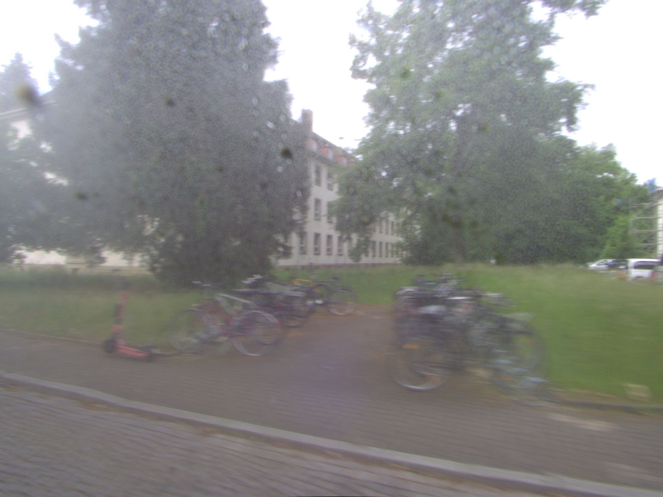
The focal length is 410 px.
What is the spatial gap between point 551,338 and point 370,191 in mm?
18395

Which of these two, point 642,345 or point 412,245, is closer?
point 642,345

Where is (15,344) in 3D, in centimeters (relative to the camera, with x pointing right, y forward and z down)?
(-566, 727, 166)

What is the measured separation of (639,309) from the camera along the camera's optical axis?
5.64 m

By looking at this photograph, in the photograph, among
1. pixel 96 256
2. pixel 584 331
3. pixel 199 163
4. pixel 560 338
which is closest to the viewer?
pixel 584 331

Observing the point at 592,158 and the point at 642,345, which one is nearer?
the point at 642,345

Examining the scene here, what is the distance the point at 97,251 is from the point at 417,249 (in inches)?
1058

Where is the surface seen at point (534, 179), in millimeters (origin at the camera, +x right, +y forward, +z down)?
(12493, 25021, -4060)

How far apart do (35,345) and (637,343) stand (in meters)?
9.35

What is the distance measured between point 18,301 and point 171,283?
6.20m

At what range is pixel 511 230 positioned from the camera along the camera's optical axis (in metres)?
41.0

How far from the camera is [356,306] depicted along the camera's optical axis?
1265 centimetres

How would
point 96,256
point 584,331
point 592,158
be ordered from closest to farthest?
point 584,331
point 96,256
point 592,158

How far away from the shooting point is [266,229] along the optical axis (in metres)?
12.9

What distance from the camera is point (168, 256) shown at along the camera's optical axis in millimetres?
15232

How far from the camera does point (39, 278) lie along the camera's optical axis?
1763cm

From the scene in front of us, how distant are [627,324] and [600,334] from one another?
35 cm

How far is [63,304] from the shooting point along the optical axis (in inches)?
377

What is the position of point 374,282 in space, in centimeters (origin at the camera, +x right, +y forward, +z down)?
(203, 1910, 152)

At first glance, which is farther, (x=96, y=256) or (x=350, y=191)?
(x=350, y=191)

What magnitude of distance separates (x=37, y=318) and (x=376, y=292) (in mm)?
10197

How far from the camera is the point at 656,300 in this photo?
19.2 feet

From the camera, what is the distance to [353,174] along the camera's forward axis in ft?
85.6
